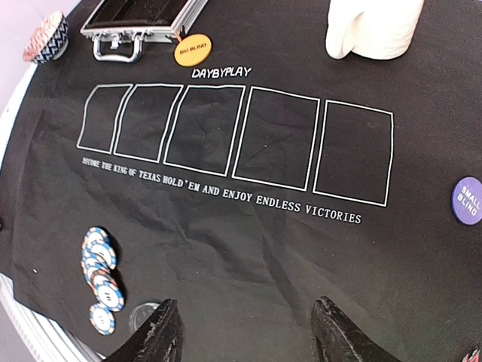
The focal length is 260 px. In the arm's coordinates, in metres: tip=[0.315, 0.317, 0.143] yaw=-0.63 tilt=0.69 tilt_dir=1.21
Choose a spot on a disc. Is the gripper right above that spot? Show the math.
Disc: pixel (102, 320)
Spot straight below the gripper: (277, 269)
Error right in the picture ≈ -0.204 m
Error up in the picture ≈ -0.075 m
Picture right, in the arm's axes = (cos(yaw), sin(yaw)) = (cos(-0.63), sin(-0.63)) = (0.808, -0.589)
Picture up, in the arm's axes = (-sin(yaw), cos(yaw)) = (0.589, 0.808)
Move = error right * picture right + error up * picture up = -0.204 * (0.808, -0.589) + (-0.075) * (0.589, 0.808) = (-0.209, 0.060) m
Goal = tip + move = (0.315, 0.317) + (-0.209, 0.060) = (0.106, 0.377) m
Distance to move = sqrt((-0.209)^2 + 0.060^2) = 0.217 m
Lined up (within 0.02 m)? 0.217 >= 0.02, so no
